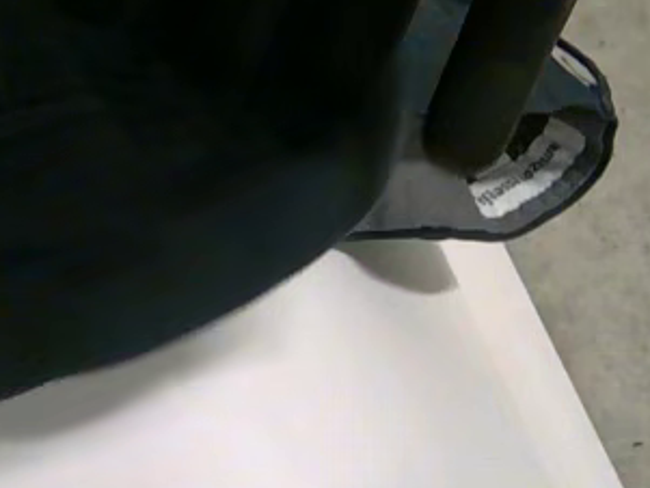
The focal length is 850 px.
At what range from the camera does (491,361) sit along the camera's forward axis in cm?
39.6

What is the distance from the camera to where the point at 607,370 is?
55.8 cm

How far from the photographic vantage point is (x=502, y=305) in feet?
1.557

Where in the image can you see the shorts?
(76, 193)

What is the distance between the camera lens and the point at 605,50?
1.840 feet

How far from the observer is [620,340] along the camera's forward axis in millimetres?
555

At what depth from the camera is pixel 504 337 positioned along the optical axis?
0.442m

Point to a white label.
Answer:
[525, 158]

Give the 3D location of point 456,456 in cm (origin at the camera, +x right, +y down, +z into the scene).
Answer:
(4.2, 7.0, 29.4)

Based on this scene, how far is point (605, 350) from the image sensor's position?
55.9cm

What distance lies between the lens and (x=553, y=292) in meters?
0.569

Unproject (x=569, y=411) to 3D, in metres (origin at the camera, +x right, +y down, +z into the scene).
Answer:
(0.132, 0.092, 0.503)
